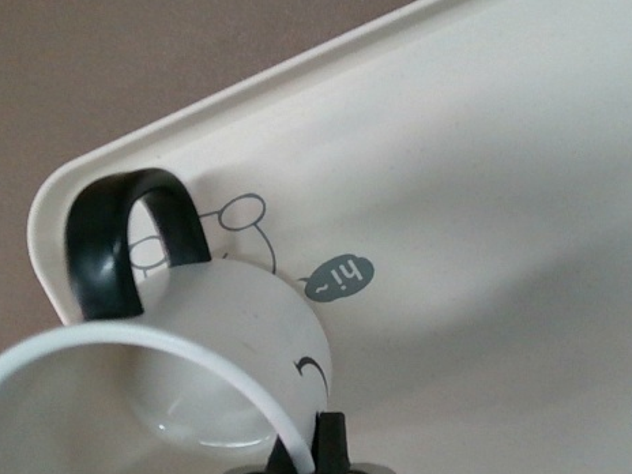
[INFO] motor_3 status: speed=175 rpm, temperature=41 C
Estimate how far from the lens the cup near (140, 435) is. I need it in cm. Reply in plain English.

Estimated at 19.4 cm.

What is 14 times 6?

14 times 6 is 84.

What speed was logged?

The logged speed was 175 rpm.

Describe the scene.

A white mug with a black handle is on a pale tray with a raised rim, which rests on a brown surface. Dark gripper fingers are at the mug's rim near the bottom of the view. The tray has a simple grey line drawing and a small speech bubble printed on it.

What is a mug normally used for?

A mug is normally used for drinking beverages such as coffee or tea.

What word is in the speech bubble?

The speech bubble says "hi~".

